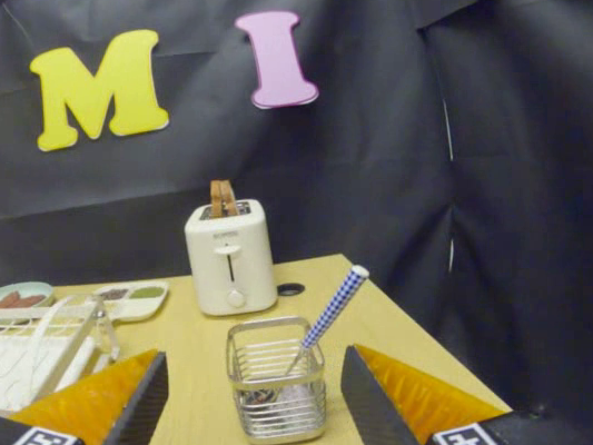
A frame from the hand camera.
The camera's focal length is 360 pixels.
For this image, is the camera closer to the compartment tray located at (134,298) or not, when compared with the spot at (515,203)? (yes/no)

yes

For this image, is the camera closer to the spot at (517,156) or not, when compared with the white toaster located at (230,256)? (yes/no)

no

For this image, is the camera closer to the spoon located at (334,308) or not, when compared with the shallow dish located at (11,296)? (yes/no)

yes

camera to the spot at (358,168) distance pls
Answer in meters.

0.88 m

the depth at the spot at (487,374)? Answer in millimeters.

772 mm

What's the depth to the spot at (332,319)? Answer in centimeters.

27 cm

